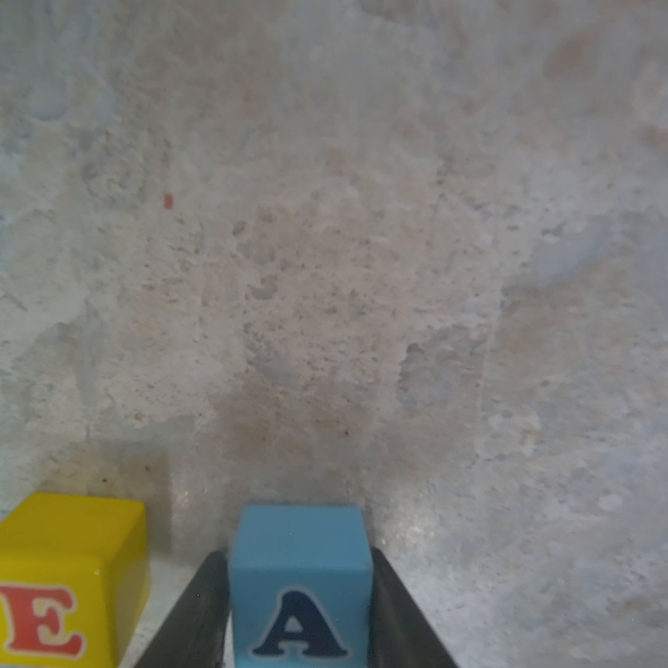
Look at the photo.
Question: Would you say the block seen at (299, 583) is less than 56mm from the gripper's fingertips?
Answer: Yes

